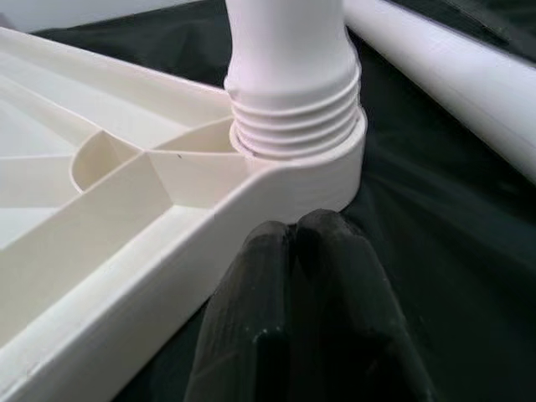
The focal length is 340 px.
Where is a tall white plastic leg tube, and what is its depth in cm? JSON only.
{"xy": [293, 79], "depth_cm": 10.8}
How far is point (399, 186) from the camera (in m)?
0.151
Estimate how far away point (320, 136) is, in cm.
11.6
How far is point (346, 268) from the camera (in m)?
0.064
